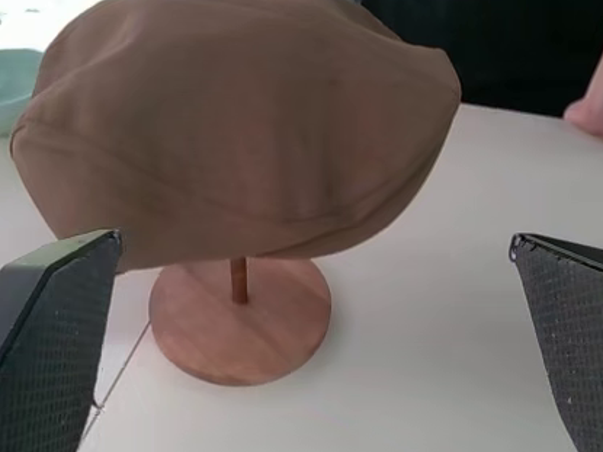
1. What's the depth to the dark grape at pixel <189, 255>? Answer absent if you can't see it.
absent
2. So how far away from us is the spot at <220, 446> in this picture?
35.8 cm
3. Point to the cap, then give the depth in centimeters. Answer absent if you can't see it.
<237, 118>, 25.2 cm
